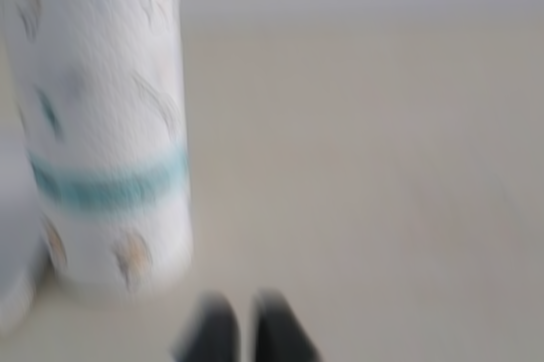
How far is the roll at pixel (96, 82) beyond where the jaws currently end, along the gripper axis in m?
0.191
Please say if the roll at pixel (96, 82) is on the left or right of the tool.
left
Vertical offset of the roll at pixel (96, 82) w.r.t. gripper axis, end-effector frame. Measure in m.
up by 0.007
